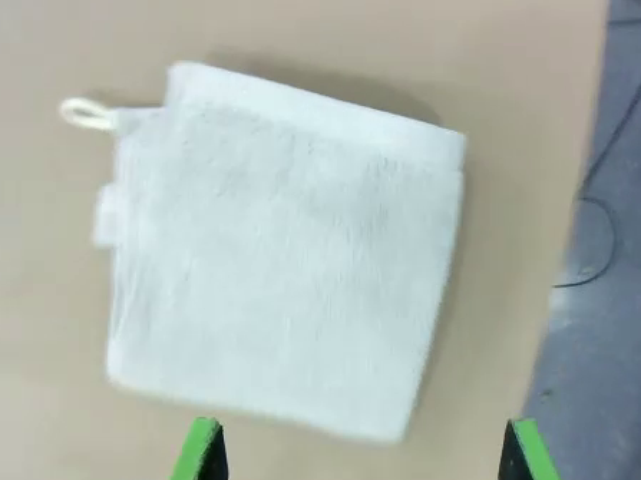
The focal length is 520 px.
1. Guess how far the spot at (98, 85) is from the lens. [cm] A rough figure will do.
28 cm.
2. Is the spot at (618, 358) in front of the spot at (495, 103), as seen from the camera? Reply YES or NO.
NO.
3. depth of the folded towel at (287, 285)
[cm] A rough figure will do.
26 cm.
4. How far off is the spot at (614, 80) from whoever took this picture? [cm] A rough figure will do.
101 cm.
5. I'm wondering how far the spot at (495, 103) is from the folded towel at (287, 285). [cm] A rough figure will do.
14 cm.
